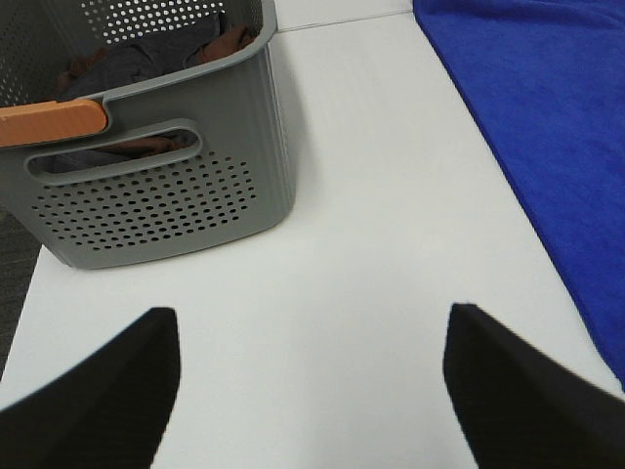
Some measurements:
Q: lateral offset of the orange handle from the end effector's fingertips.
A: Left: 159 mm
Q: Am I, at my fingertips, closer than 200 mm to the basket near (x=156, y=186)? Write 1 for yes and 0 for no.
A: 0
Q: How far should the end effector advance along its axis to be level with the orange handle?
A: 202 mm
